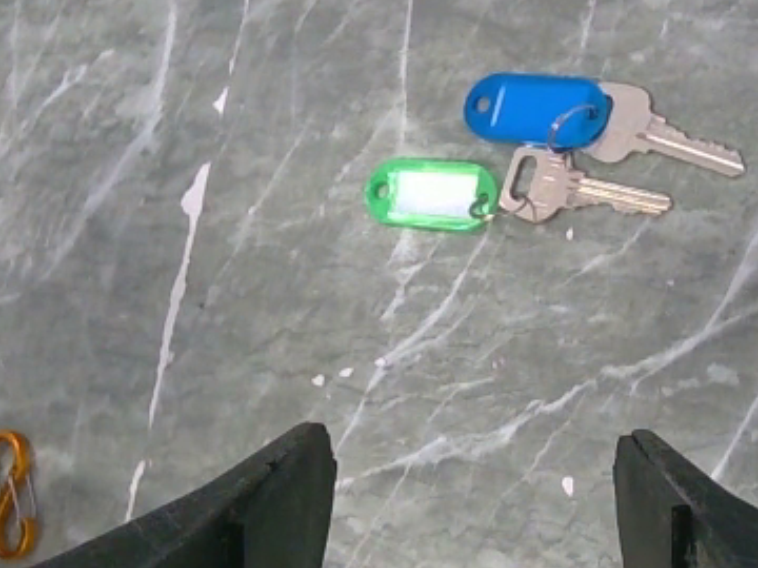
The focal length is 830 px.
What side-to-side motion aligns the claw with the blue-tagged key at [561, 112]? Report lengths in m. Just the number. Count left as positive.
-0.020

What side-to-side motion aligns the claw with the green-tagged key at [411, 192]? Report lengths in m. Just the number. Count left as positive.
0.028

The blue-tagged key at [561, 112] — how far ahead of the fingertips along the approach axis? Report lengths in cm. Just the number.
13.3

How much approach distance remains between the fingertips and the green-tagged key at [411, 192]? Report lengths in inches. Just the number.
5.1

